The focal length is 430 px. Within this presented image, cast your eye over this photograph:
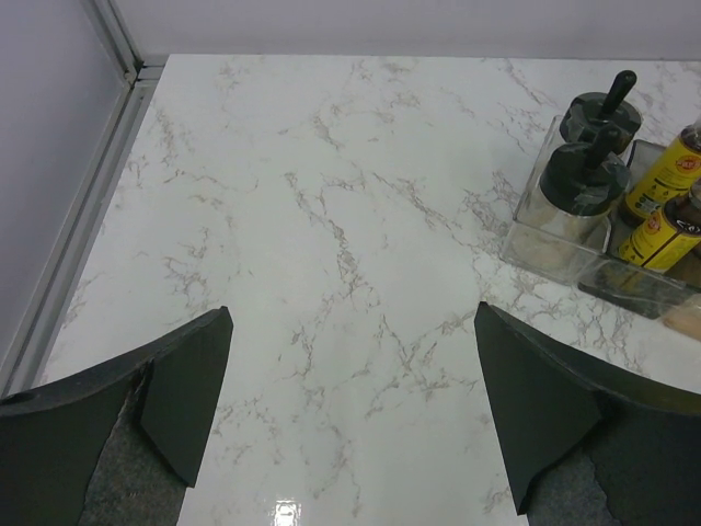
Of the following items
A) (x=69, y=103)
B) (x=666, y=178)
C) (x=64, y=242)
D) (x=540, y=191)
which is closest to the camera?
(x=540, y=191)

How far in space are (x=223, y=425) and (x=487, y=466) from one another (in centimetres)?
21.2

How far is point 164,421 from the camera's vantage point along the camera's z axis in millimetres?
99

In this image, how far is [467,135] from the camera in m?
0.523

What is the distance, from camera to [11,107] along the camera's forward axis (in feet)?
1.390

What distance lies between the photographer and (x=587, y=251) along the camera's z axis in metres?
0.365

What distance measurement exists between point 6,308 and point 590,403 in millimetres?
515

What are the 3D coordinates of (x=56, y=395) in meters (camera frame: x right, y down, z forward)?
(-0.055, 0.024, 0.077)

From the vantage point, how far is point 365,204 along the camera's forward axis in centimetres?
46.6

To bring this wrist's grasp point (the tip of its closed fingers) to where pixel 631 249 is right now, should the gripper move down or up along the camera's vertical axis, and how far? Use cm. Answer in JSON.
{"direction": "up", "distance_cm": 3.2}

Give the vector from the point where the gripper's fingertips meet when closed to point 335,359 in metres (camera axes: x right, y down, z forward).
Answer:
(-0.017, 0.065, 0.226)

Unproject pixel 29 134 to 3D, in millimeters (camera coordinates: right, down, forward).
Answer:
(-345, -137, 446)

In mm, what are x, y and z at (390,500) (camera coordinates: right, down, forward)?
(25, 177, 319)

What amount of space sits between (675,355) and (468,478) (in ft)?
0.726

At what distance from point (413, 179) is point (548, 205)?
0.548 ft

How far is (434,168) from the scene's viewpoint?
1.621ft

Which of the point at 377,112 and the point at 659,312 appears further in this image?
the point at 377,112

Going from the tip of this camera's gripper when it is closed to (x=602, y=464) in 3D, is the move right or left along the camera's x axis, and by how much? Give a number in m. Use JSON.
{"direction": "right", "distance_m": 0.044}

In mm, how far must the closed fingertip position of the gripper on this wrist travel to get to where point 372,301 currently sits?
257

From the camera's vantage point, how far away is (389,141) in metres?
0.517

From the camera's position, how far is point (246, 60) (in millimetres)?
600

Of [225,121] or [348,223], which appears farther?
[225,121]

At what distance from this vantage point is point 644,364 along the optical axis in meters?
0.374

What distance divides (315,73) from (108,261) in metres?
0.358

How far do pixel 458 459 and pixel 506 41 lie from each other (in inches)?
22.05

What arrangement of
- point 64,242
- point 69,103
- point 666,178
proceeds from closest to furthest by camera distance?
1. point 666,178
2. point 64,242
3. point 69,103

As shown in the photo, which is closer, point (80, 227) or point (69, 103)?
point (80, 227)
